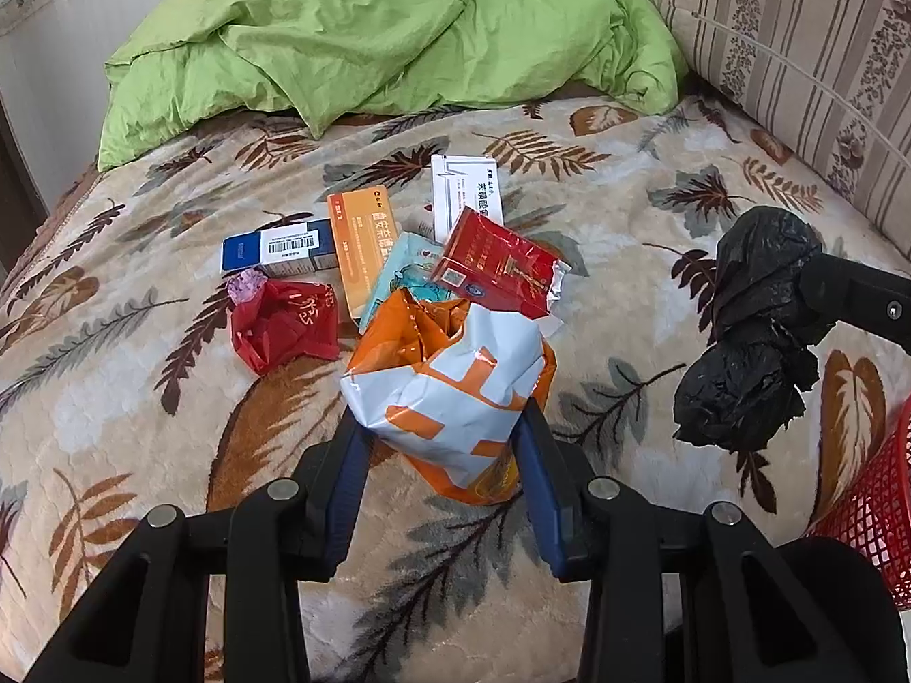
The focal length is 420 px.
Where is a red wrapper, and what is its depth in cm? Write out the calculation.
Location: (288, 321)
Endpoints: (275, 279), (292, 359)
Apparent span = √((292 - 275)² + (359 - 279)²) = 82 px
True span ≈ 5.1 cm
Depth = focal length · true span / apparent span = 420 · 5.1 / 82 = 26.1 cm
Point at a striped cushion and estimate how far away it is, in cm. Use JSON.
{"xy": [742, 13], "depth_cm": 42.8}
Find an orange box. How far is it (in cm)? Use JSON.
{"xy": [363, 228], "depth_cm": 29.4}
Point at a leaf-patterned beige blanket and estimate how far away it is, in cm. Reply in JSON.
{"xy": [106, 401], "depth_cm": 22.9}
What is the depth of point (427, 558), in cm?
16.9
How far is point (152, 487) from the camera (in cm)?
18.4
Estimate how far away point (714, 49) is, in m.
0.53
